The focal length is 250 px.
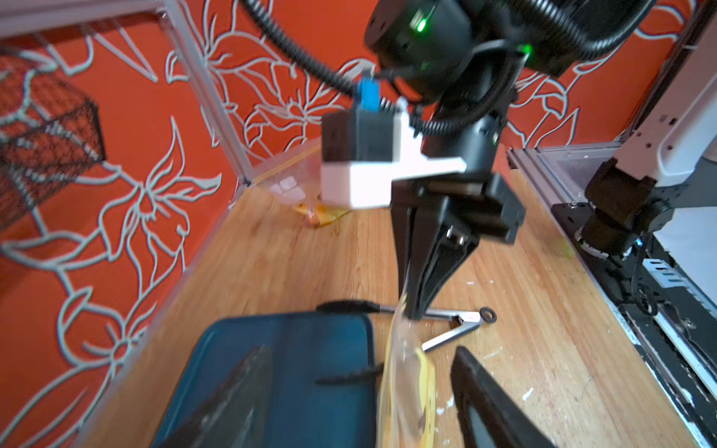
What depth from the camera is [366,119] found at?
0.124m

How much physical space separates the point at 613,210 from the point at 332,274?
0.440 m

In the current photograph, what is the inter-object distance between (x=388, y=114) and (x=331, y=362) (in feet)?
1.071

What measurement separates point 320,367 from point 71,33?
1.869 ft

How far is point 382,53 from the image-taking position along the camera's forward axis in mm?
167

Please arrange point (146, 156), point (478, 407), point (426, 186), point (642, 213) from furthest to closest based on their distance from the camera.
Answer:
1. point (146, 156)
2. point (642, 213)
3. point (426, 186)
4. point (478, 407)

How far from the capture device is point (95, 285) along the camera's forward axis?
0.375 metres

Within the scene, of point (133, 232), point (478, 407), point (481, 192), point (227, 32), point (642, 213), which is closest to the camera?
point (478, 407)

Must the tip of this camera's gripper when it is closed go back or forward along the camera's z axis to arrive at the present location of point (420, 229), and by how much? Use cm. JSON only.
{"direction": "forward", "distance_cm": 8.7}

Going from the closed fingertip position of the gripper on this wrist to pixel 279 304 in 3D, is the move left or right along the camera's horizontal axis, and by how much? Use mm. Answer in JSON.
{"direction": "left", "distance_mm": 141}

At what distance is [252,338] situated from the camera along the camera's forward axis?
0.384 m

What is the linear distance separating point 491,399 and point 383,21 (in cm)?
19.1

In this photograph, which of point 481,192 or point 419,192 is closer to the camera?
point 481,192

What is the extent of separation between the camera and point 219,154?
0.662 m

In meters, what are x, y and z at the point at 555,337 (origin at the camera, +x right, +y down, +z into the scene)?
(0.259, 0.153, 0.339)

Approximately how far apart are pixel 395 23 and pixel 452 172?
0.093 meters

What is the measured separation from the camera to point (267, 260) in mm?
498

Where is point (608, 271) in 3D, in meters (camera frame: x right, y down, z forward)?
(0.381, 0.081, 0.389)

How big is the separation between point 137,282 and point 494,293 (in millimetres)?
600

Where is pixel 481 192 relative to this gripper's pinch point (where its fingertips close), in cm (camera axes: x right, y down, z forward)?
(7.7, -6.5, 6.9)

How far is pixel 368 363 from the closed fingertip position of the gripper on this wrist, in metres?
0.281

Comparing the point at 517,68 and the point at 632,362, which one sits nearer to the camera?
the point at 517,68

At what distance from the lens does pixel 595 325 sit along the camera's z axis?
0.342m

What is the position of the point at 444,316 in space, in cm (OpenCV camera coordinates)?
(11.9, 13.8, 36.9)

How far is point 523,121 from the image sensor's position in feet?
2.039

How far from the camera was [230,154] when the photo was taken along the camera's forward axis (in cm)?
69.5

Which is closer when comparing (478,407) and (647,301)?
(478,407)
